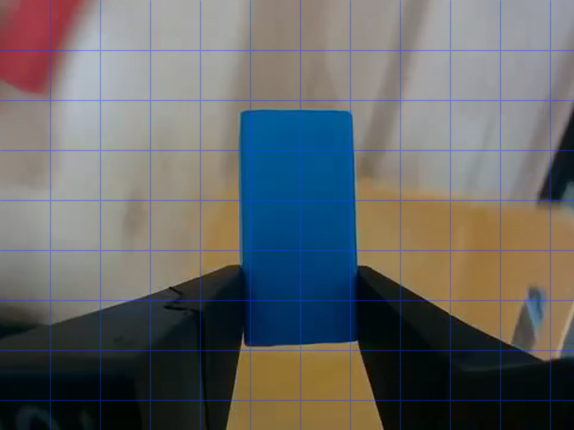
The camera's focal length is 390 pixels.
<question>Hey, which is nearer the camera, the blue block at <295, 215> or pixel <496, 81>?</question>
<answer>blue block at <295, 215></answer>
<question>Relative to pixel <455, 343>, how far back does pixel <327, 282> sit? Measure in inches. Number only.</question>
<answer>1.4</answer>
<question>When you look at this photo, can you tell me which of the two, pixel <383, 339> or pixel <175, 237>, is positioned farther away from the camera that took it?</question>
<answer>pixel <175, 237></answer>
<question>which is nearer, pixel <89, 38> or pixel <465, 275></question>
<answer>pixel <89, 38></answer>
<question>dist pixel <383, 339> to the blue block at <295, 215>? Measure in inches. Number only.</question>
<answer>1.5</answer>
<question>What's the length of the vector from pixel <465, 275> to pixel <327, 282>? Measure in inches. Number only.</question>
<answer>7.4</answer>
